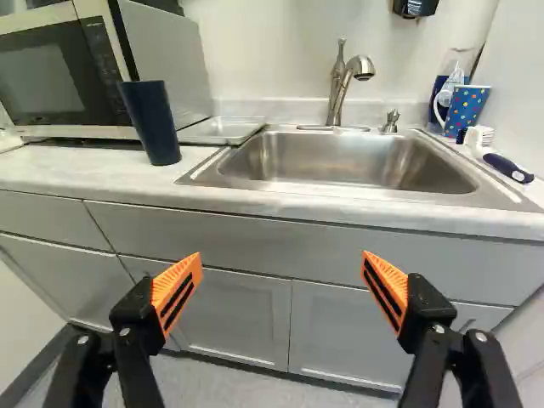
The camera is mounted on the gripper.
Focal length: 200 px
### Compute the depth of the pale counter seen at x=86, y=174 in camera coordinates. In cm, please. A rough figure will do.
45

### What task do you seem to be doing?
No clear task is visible yet, but the open, empty gripper is facing a kitchen sink area, perhaps to handle something on the counter.

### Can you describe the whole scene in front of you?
I see a kitchen counter with a metal sink and faucet set into it, above grey cabinets. A microwave, a dark blue cup and a tray are on the left, and a polka-dot mug and a brush with a dark blue handle are on the right. Two orange-and-black gripper fingers reach in from the bottom of the view.

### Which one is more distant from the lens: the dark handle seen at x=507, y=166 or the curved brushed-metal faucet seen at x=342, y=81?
curved brushed-metal faucet

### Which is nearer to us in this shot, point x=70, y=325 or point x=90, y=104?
point x=90, y=104

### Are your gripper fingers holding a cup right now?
No, nothing is held between the gripper fingers.

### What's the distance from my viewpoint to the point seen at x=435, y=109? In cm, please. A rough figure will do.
66

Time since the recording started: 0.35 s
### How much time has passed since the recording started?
0.35 s have passed since the recording started.

